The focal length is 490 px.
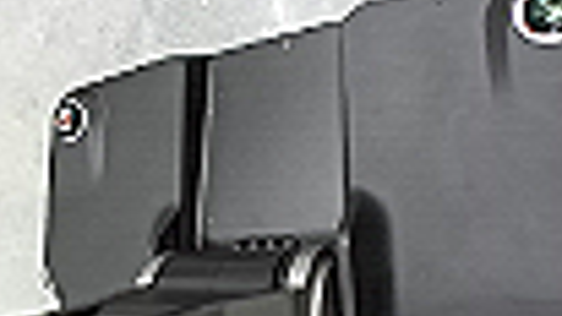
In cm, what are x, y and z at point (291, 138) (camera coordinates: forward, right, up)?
(53.2, 1.1, 2.0)

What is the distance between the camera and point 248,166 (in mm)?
547

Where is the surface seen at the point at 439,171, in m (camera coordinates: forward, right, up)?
(0.428, 0.133, -0.012)

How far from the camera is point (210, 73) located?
0.610 metres

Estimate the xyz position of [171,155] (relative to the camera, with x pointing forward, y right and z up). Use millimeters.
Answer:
(556, -125, 3)

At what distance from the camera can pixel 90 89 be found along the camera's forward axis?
2.086ft

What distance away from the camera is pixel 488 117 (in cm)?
42.4

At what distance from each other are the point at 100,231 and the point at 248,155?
20.5cm

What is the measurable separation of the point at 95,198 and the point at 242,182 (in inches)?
7.71

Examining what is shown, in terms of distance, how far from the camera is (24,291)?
1.032 m

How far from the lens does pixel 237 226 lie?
530 mm

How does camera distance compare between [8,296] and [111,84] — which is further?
[8,296]

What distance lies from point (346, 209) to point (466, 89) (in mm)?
144

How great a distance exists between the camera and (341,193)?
1.582ft

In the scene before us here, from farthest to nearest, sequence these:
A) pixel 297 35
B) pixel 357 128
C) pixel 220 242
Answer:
pixel 297 35 > pixel 220 242 > pixel 357 128

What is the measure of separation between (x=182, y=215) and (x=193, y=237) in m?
0.027

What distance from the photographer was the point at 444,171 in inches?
16.81

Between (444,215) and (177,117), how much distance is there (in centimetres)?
31.0

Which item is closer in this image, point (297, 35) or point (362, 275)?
point (362, 275)

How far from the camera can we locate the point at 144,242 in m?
0.544

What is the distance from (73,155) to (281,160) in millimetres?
285

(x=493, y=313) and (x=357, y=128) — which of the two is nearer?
(x=493, y=313)

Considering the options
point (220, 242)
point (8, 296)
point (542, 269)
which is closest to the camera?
point (542, 269)
